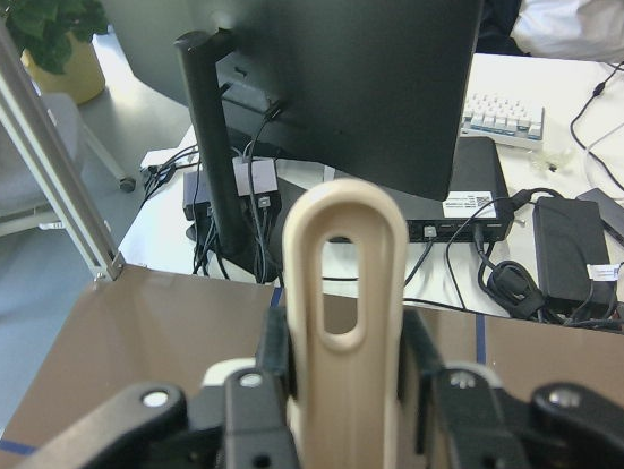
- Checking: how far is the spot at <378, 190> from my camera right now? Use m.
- ~0.132 m
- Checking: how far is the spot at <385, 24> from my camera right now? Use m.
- ~0.492 m
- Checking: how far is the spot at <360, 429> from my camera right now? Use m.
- ~0.157 m
